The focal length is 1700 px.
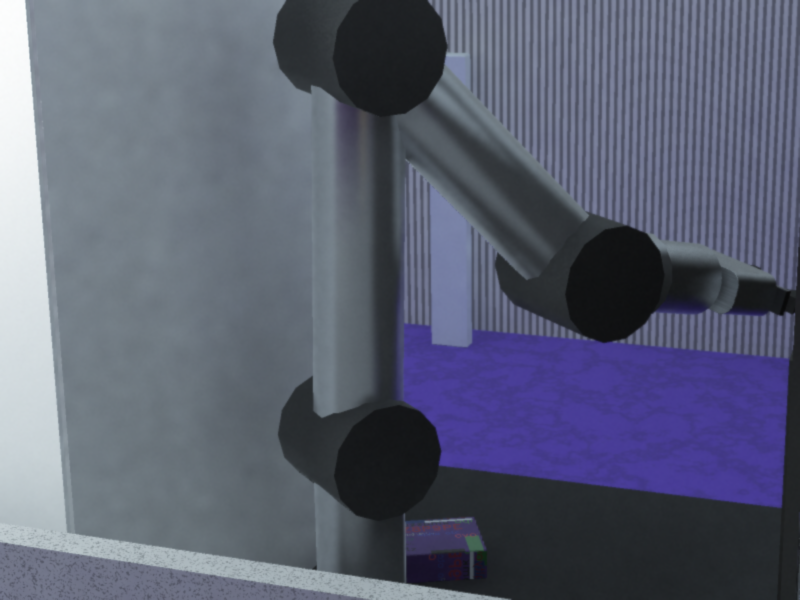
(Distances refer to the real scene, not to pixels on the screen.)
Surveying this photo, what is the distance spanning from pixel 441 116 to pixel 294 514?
1.395 feet

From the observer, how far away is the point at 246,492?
1.393 meters

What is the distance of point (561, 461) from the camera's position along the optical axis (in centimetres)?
398.5

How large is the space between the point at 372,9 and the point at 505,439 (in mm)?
3020

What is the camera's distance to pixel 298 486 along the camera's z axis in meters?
1.475

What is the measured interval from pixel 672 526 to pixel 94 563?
34.32 inches

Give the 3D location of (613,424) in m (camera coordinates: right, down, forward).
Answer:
(0.530, 0.309, 4.213)

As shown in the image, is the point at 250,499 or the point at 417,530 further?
the point at 417,530

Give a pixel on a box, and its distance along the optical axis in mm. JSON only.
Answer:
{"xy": [444, 550], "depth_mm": 1483}

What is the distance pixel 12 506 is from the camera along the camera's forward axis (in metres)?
1.191

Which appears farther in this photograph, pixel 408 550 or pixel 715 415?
pixel 715 415

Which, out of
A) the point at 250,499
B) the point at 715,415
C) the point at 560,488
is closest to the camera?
the point at 250,499

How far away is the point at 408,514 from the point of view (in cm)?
162.7

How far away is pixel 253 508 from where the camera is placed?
55.37 inches

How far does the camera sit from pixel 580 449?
13.307 ft

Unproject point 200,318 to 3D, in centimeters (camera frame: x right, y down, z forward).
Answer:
(-15.3, 1.4, 129.8)

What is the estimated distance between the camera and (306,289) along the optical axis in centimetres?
144.9

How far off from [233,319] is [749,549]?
0.533 m
